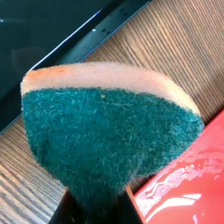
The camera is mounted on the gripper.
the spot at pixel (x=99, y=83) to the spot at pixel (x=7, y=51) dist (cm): 11.8
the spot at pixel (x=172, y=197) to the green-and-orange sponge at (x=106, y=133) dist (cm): 19.7
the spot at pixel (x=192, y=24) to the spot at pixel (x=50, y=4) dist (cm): 11.3
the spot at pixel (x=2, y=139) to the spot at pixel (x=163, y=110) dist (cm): 14.2
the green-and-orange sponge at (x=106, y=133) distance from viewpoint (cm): 7.1
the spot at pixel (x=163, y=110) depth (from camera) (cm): 7.3
